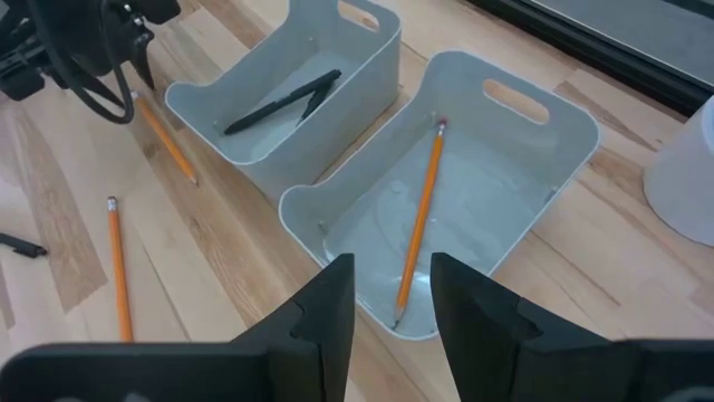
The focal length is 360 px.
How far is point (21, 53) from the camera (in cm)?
33.2
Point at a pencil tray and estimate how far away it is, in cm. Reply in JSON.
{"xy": [514, 156], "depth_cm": 31.4}
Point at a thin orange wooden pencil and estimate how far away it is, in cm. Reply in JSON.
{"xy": [150, 116], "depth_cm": 42.9}
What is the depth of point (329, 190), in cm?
28.8
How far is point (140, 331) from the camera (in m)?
0.314
